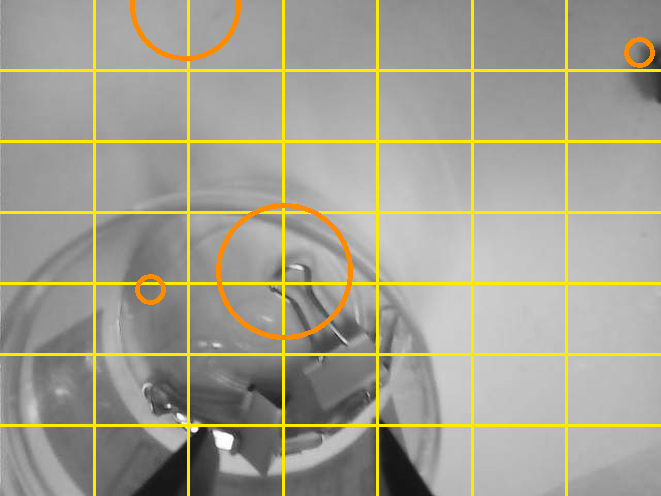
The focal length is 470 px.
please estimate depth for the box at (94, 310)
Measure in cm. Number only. 15.7
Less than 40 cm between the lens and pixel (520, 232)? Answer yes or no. Yes.
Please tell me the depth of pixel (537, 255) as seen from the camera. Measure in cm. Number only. 16.1
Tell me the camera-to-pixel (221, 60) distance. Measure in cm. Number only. 14.8
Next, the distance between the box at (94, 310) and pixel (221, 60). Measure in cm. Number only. 9.2
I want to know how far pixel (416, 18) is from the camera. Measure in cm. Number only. 14.6
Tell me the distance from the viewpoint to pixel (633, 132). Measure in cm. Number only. 15.3
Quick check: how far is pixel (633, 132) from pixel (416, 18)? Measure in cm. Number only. 8.0
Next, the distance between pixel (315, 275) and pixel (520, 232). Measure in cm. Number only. 7.1
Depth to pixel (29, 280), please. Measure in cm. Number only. 15.8
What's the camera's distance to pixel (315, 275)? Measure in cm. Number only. 16.0
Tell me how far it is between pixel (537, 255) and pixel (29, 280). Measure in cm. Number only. 17.1
